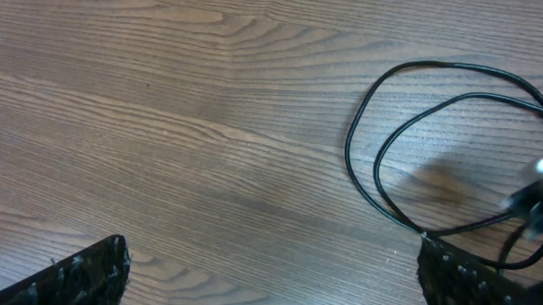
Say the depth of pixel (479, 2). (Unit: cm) 28.3 cm
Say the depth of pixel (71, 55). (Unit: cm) 37.7 cm
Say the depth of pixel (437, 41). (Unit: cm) 28.9 cm
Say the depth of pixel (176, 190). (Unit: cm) 33.7 cm
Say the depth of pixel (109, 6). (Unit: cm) 37.0 cm
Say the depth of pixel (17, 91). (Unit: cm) 39.1 cm
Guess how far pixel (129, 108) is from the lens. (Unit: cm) 35.5 cm
